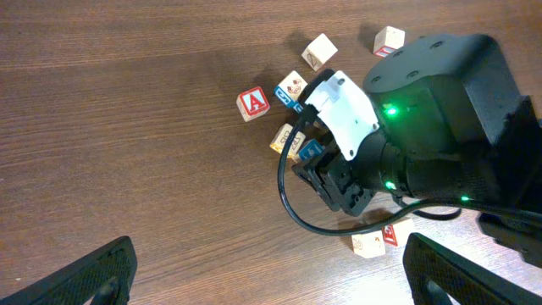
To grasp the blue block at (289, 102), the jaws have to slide right.
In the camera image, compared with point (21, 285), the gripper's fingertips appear higher.
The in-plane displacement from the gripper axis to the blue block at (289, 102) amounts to 2.3 cm to the right and 2.7 cm down.
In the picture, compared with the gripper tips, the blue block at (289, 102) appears higher.
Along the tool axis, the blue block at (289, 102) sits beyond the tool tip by 28.4 cm.
